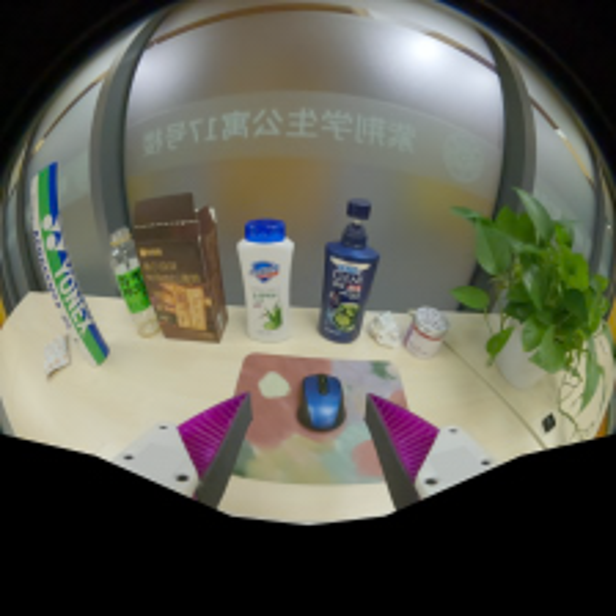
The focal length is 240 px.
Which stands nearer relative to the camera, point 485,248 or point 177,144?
point 485,248

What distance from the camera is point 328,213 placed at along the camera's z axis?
0.47 meters

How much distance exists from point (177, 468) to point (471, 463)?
11.6 centimetres

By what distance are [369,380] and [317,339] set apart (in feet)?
0.40

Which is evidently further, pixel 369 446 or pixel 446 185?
pixel 446 185

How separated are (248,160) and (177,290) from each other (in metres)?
0.29

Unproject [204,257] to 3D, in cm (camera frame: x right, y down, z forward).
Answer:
(-14.5, -7.0, 31.0)

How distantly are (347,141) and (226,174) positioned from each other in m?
0.25

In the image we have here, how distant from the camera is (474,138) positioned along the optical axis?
33.0 cm

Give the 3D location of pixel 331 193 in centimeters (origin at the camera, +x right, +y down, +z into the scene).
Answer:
(4.6, -22.9, 44.9)

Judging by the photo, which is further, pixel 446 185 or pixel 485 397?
pixel 446 185

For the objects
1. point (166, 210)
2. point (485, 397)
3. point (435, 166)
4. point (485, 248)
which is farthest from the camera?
point (435, 166)

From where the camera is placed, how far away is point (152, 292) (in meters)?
0.34

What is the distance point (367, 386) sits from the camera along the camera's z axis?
0.35m

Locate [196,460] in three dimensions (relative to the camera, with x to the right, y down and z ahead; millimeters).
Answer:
(-47, 65, 78)

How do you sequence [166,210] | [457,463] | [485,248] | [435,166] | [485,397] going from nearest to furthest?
[457,463] → [166,210] → [485,248] → [485,397] → [435,166]

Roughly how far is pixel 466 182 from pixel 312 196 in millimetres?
361

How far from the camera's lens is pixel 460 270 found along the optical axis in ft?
1.79

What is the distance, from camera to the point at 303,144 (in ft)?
1.27

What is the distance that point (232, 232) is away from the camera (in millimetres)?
498

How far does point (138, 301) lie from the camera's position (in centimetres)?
34.9

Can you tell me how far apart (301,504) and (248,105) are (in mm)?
641

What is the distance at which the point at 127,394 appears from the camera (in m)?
0.29
